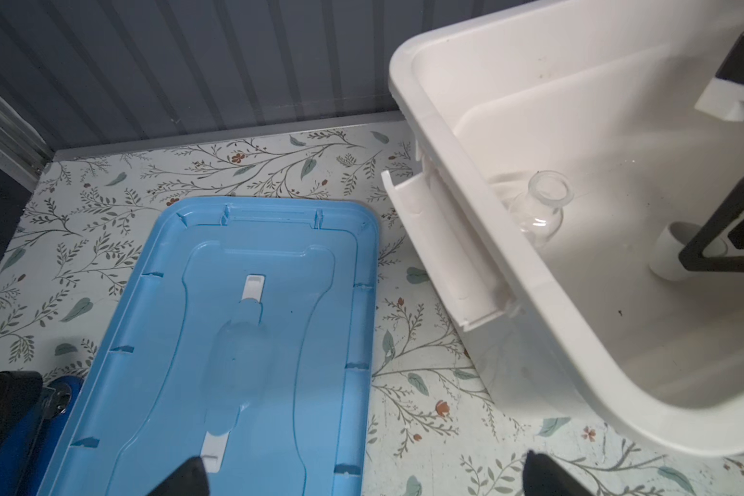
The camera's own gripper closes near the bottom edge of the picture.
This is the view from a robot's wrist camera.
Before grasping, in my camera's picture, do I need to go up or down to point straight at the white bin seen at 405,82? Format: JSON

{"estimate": "up"}

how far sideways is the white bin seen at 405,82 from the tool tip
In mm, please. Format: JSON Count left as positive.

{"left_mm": -25}

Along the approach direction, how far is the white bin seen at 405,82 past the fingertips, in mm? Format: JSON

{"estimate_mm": 152}

